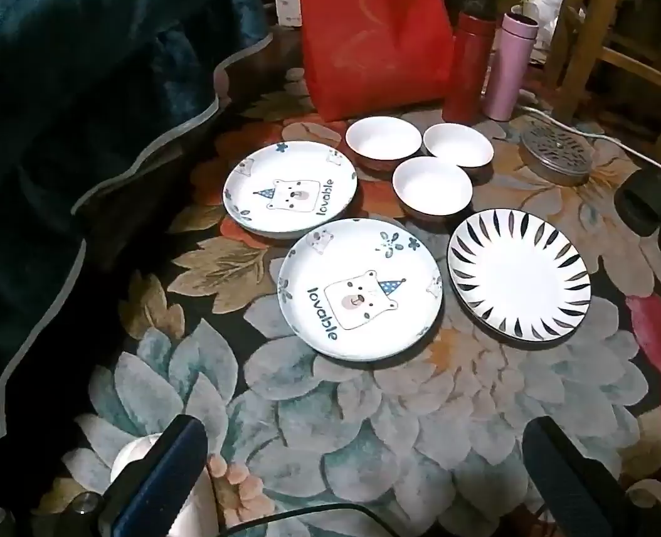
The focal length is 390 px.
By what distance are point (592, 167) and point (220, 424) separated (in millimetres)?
754

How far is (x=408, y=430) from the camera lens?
365 mm

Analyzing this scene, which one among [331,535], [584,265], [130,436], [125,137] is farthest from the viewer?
[584,265]

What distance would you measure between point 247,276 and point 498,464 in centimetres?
36.8

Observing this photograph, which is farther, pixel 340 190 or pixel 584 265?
pixel 340 190

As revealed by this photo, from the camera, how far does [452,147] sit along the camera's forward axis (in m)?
0.58

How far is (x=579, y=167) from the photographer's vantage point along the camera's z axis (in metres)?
0.55

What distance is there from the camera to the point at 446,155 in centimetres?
58.0

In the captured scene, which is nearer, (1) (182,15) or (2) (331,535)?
(2) (331,535)

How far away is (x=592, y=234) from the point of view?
0.51m

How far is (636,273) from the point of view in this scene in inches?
18.20

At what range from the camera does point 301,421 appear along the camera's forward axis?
377mm

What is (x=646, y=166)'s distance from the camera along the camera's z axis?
2.014 ft

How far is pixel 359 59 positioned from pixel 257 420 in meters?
0.54

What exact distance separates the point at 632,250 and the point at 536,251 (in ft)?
0.66

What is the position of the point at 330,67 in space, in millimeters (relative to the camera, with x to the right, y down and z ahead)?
(-6, -328, 570)

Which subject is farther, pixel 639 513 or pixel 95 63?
pixel 95 63

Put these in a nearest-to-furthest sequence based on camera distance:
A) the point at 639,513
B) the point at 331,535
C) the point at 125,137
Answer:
the point at 639,513 < the point at 331,535 < the point at 125,137

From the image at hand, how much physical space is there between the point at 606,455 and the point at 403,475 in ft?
0.80

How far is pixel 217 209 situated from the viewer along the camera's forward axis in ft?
1.81

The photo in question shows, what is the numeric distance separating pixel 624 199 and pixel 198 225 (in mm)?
705

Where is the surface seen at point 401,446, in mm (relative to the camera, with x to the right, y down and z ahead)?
(70, 179, 357)

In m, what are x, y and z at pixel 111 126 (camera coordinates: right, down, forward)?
(-0.255, -0.170, 0.377)
